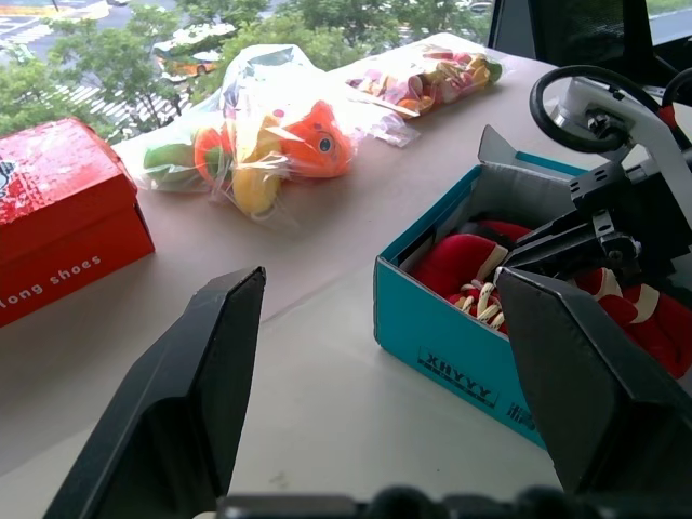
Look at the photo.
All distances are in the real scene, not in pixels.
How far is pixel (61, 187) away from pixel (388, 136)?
~0.34 m

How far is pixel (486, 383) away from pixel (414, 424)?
~0.05 m

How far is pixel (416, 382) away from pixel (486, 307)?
~0.06 m

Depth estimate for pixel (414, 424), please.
~0.25 m

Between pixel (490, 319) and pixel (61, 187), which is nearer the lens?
Pixel (490, 319)

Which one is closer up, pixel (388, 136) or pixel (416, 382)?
Pixel (416, 382)

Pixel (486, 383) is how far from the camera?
~0.24 m

